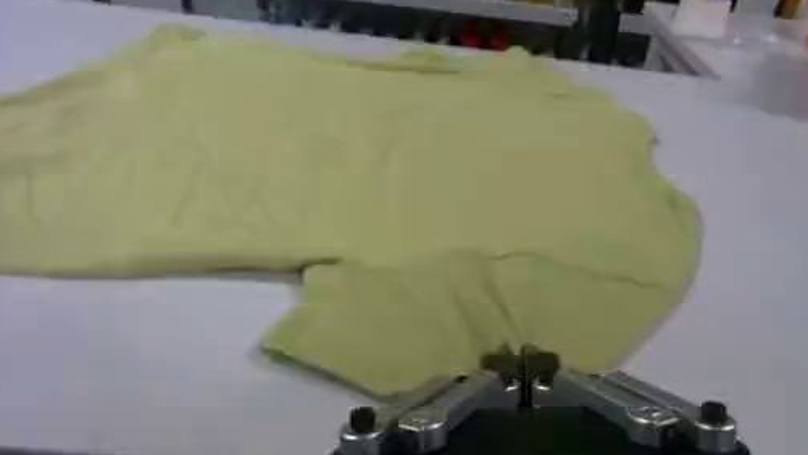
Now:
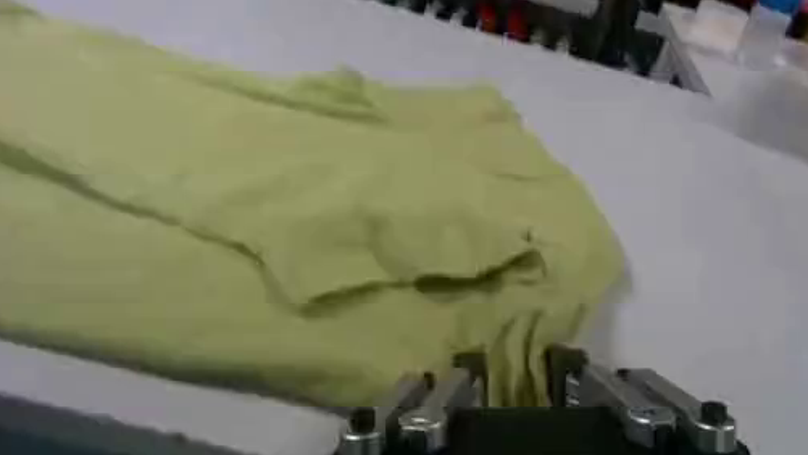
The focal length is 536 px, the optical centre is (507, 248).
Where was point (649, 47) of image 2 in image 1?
[632, 49]
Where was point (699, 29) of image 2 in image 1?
[685, 21]
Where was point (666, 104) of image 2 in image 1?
[681, 91]
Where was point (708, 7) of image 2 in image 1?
out of view
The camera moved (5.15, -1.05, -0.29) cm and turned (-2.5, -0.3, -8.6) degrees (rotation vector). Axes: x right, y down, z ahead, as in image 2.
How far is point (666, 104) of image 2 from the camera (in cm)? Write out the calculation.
In image 1: (681, 91)
Lens distortion: small
Without the rotation = (681, 91) rotated by (2.5, 0.3, 8.6) degrees = (710, 94)
Disparity in x = 710 - 666 = 44 px
Pixels from centre = 710 - 507 = 203 px
Depth = (focal length * move right - pixels from centre * move ahead) / disparity = (536 * 5.15 - 203 * (-0.29)) / 44 = (2760.4 - (-58.87)) / 44 = 2819.27 / 44 = 64.1 cm
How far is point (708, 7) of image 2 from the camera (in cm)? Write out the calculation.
In image 1: out of view, so can't triangulate
Depth: about 104.9 cm
